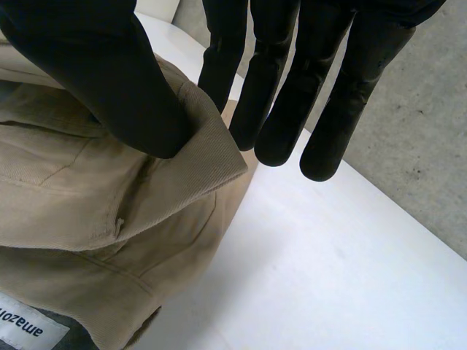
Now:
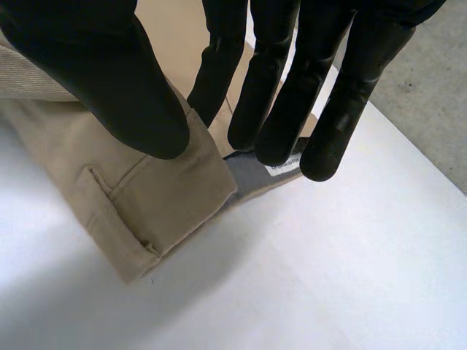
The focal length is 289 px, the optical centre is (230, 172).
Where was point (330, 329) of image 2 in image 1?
out of view
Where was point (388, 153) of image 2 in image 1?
[417, 255]
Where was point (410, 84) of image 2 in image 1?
[419, 171]
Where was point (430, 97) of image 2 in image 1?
[442, 184]
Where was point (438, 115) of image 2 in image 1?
[455, 203]
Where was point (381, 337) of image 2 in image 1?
out of view
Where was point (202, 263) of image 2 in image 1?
out of view
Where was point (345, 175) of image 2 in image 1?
[391, 308]
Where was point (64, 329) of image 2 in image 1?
out of view
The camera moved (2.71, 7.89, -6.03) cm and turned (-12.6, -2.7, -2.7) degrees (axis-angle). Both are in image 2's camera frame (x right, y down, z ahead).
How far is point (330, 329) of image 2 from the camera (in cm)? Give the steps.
In image 1: out of view, so can't triangulate
Estimated depth: about 22.0 cm
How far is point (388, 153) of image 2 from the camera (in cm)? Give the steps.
In image 1: (417, 255)
Lens distortion: small
Without the rotation = (417, 255) rotated by (12.6, 2.7, 2.7) degrees = (426, 200)
Disparity in y = 200 - 153 = 47 px
Pixels from centre = 200 - 172 = 28 px
Depth = (focal length * move down - pixels from centre * move ahead) / disparity = (289 * 7.89 - 28 * (-6.03)) / 47 = (2280.21 - (-168.84)) / 47 = 2449.05 / 47 = 52.1 cm
